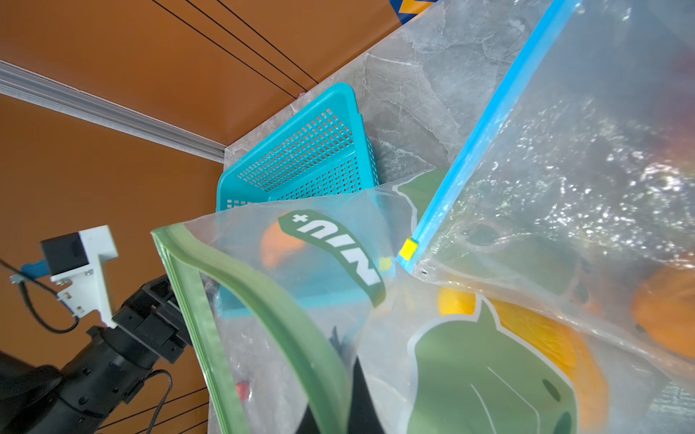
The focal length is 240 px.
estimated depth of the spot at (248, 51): 0.46m
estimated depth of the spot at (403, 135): 0.37m
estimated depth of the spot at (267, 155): 0.44m
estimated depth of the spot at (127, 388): 0.22m
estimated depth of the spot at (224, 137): 0.73m
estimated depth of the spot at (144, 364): 0.23m
